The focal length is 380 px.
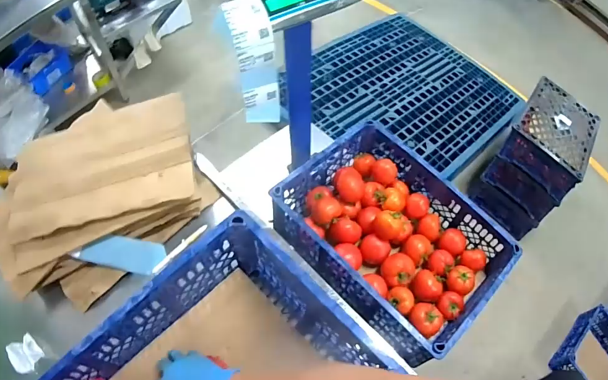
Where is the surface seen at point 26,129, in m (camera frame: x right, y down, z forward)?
(-1.510, -0.395, 1.680)

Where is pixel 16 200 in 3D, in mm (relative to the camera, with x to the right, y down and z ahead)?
(-597, -2, 630)

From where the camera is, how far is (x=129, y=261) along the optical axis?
65.5 centimetres

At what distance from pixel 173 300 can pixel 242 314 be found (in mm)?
123

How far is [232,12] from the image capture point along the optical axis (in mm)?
511

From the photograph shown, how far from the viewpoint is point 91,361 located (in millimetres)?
465

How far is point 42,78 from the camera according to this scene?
176.8 cm

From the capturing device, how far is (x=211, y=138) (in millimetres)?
1928

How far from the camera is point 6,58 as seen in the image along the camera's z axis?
1878 millimetres

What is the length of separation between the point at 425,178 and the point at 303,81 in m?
0.37

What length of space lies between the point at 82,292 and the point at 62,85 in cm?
172.9

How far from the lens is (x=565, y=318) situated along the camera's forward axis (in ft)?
4.65

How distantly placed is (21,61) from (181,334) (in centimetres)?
228.4

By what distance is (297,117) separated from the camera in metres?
0.84

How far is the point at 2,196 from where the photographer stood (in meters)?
0.64

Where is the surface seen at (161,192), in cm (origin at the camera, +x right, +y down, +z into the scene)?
(-25.5, 0.0, 65.5)
